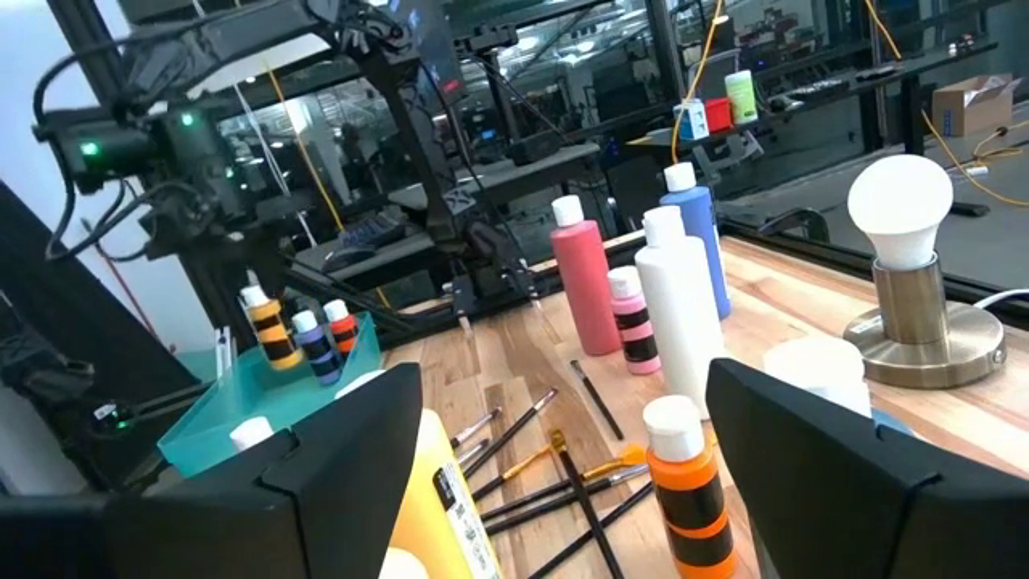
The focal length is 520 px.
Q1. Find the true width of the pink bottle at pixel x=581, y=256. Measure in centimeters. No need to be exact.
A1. Approx. 5 cm

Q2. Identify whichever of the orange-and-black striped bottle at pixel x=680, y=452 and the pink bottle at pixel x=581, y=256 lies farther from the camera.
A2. The pink bottle

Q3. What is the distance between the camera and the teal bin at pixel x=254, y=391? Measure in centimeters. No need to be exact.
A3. Approx. 71 cm

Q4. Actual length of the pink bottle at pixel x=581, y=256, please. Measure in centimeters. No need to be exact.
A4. Approx. 17 cm

